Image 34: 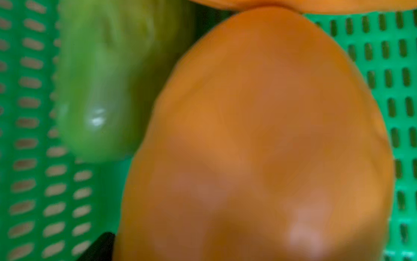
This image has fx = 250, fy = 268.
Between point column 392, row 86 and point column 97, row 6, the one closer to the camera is point column 97, row 6.
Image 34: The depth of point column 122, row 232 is 7.4 centimeters.
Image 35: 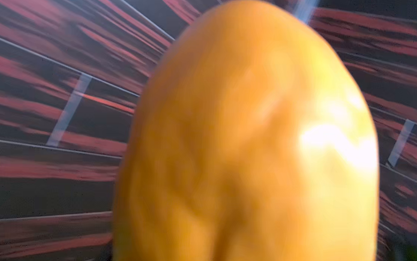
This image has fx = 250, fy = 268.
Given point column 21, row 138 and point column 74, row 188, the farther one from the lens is point column 74, row 188.
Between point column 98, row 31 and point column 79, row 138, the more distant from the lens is point column 79, row 138.
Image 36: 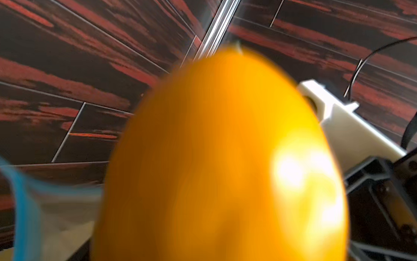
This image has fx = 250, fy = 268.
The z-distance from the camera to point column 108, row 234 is 7.3 centimeters.
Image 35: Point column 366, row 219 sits 6.5 centimeters from the camera.
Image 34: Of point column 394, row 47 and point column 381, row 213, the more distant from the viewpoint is point column 394, row 47.
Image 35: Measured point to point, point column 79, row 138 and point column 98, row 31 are 15.5 centimeters apart.
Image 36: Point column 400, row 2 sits 52.5 centimeters from the camera.
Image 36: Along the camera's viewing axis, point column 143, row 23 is 44.1 centimeters out.
